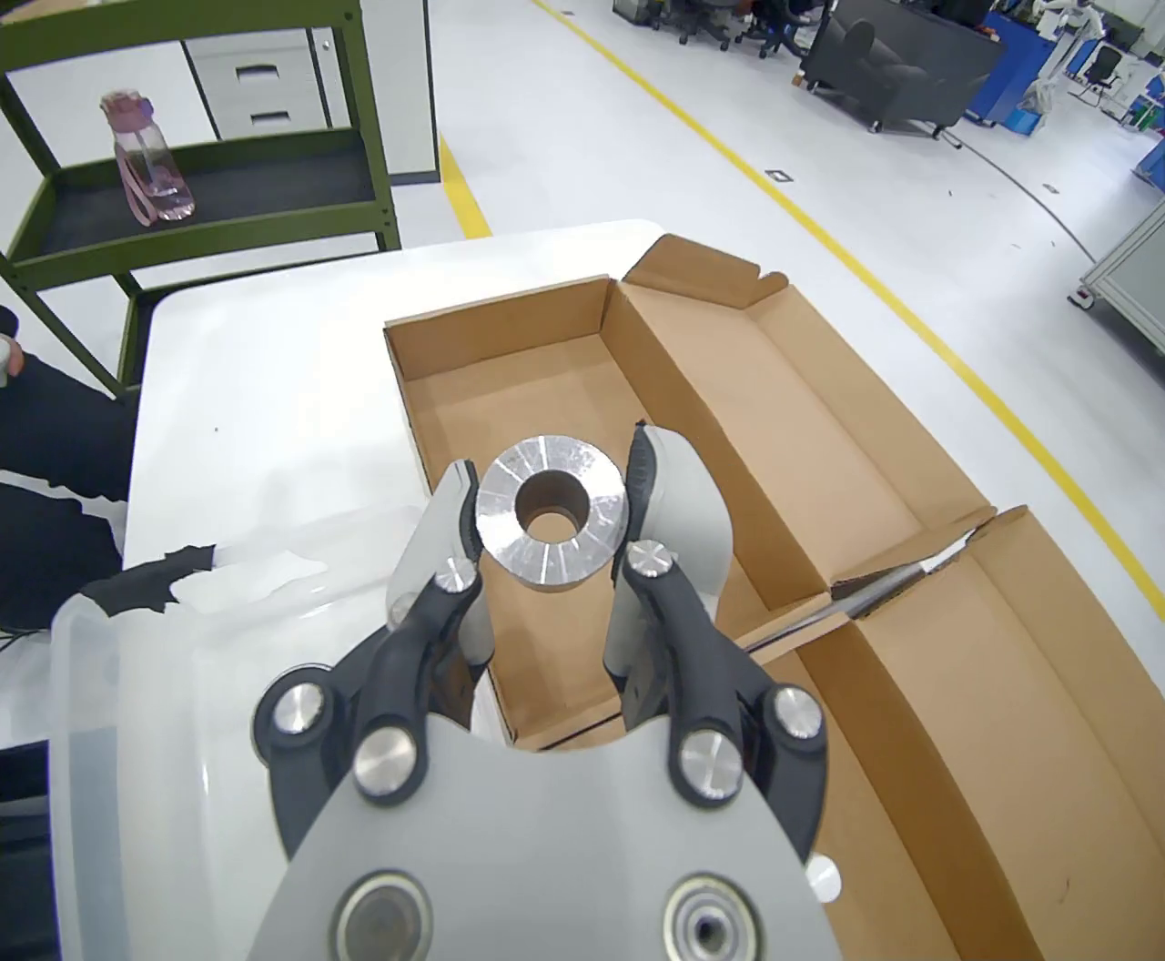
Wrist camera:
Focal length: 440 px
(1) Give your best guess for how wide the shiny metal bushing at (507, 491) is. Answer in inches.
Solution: 1.6 inches
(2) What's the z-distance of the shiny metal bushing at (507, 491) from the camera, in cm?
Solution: 11.5 centimetres
